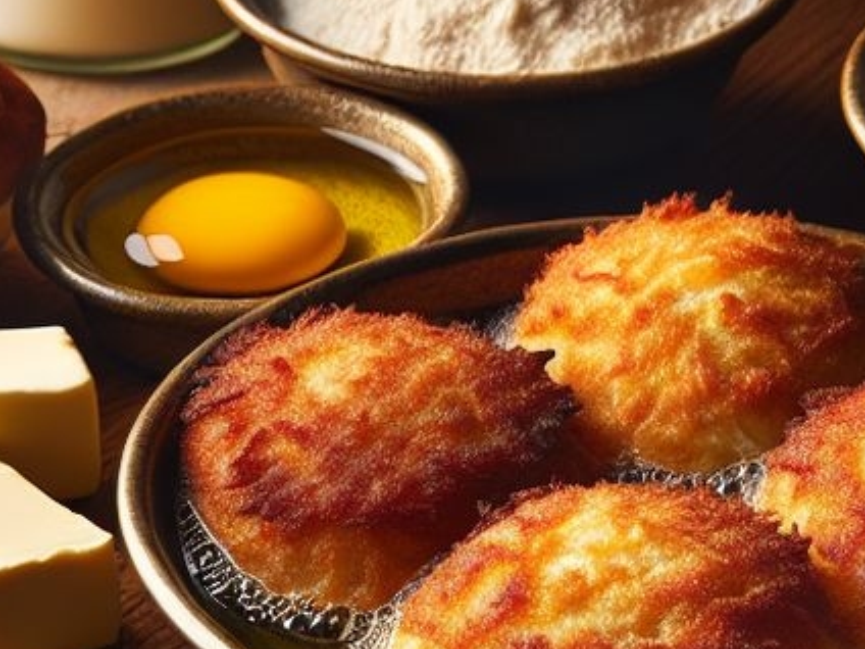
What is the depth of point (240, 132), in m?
0.650
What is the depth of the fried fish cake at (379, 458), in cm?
54.9
